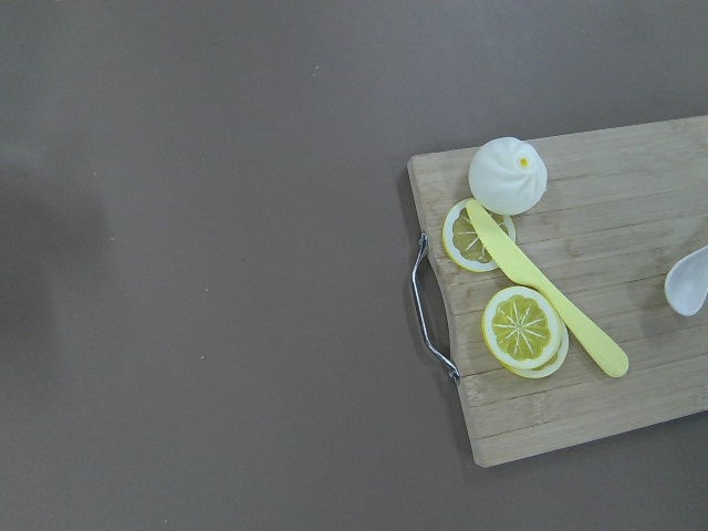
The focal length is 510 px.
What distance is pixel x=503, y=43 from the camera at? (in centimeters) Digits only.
45.7
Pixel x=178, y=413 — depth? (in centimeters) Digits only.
36.0
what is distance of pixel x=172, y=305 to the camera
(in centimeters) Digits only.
37.4
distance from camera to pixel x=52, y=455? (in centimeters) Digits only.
34.4
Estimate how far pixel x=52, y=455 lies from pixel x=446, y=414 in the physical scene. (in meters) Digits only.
0.275
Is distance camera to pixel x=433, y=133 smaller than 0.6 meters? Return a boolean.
True
